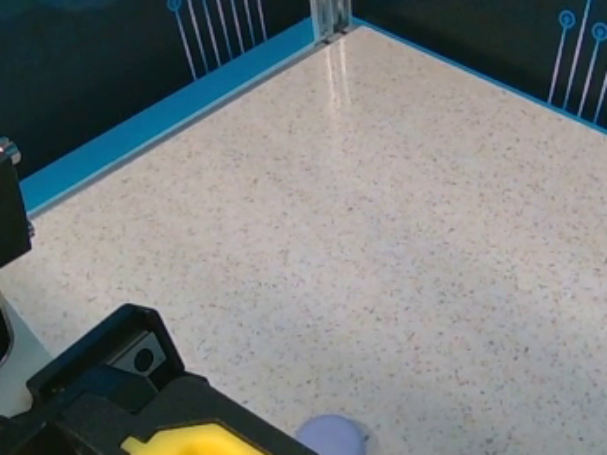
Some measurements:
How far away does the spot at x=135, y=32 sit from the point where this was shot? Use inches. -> 29.7 in
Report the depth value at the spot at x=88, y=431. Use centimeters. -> 13.6 cm
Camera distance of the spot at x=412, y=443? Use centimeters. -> 46.4 cm
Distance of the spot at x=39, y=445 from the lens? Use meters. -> 0.137 m
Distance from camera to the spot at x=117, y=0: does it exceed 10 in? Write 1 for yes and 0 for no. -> 1
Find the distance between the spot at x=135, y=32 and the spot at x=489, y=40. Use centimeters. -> 38.5 cm
